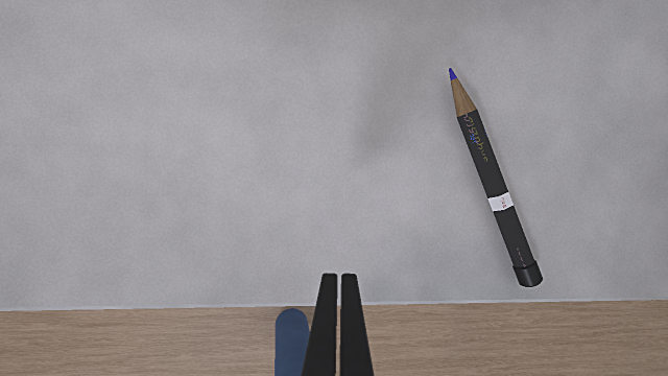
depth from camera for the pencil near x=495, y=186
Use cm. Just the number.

15.6

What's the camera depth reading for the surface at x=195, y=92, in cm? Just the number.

14.7

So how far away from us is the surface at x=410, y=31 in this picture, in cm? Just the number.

15.9

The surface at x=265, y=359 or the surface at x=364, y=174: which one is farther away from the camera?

surface at x=265, y=359

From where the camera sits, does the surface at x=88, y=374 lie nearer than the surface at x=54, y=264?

nope

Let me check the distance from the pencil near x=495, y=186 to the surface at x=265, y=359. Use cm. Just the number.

103.8

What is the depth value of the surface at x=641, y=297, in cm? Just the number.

17.9

